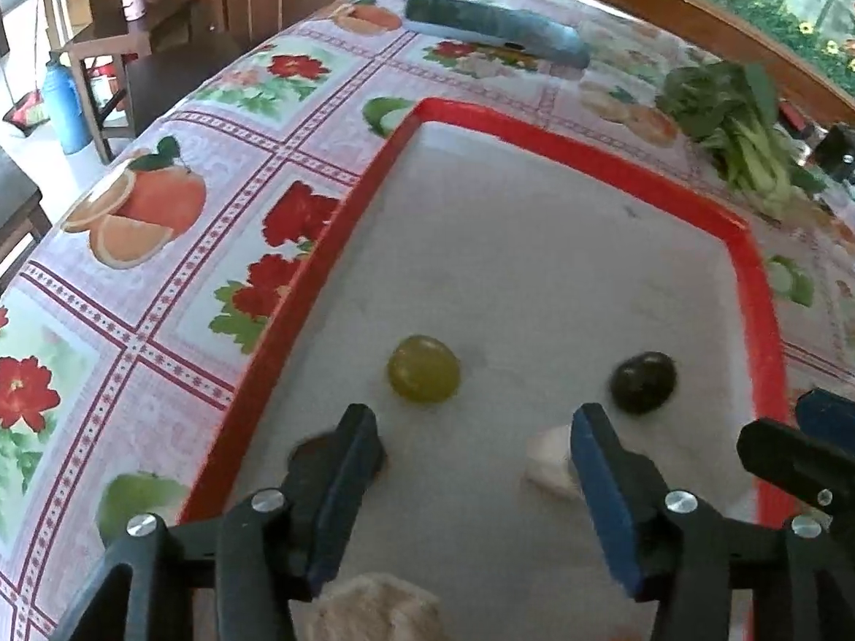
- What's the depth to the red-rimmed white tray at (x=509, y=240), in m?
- 0.209 m.
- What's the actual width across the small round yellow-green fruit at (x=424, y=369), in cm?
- 2.6 cm.
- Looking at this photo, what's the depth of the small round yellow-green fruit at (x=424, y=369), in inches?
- 5.8 in.
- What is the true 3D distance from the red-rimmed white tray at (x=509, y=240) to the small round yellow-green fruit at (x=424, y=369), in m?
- 0.086 m.
